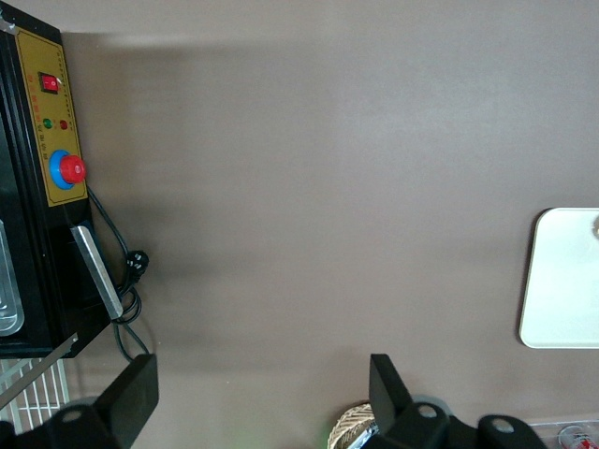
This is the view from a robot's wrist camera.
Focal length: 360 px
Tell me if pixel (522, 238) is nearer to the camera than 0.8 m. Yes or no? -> yes
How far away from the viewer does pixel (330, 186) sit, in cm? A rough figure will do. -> 58 cm
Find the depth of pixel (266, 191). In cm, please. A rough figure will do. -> 58 cm
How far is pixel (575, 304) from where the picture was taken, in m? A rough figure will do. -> 0.63 m
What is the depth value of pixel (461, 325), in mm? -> 643 mm
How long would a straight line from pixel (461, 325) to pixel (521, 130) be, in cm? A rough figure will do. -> 34 cm
